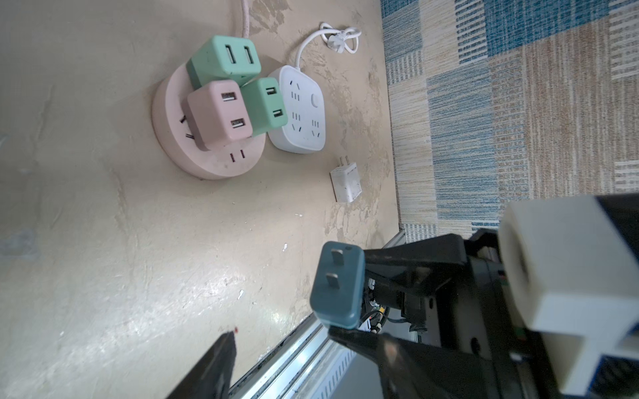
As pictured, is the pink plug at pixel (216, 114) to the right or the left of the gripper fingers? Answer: left
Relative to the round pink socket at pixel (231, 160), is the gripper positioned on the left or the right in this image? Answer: right
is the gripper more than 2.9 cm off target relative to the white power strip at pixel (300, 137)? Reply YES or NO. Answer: NO
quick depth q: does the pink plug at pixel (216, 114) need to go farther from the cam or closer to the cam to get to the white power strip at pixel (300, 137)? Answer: farther
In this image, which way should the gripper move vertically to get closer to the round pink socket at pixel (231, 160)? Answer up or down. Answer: up
